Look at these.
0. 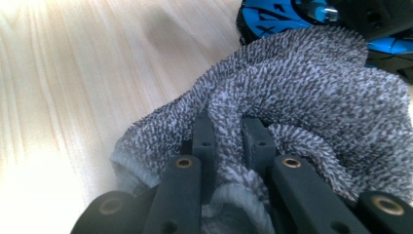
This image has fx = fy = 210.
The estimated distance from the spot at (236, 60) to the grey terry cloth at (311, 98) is 0.037 metres.
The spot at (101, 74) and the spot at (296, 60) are 0.126 metres apart.
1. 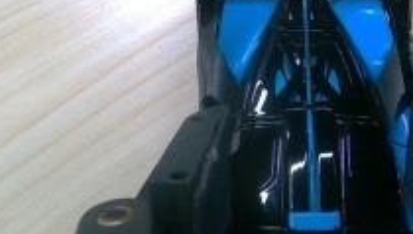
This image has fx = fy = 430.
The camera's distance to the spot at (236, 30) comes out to 0.118 metres.
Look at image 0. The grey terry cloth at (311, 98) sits 0.081 metres from the camera.
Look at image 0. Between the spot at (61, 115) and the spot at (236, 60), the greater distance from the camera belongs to the spot at (61, 115).
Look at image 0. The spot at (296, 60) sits 0.082 metres from the camera.
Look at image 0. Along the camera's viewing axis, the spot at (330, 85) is 0.078 metres out.
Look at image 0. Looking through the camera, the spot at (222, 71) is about 0.099 metres away.
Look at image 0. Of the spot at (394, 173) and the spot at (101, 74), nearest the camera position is the spot at (394, 173).
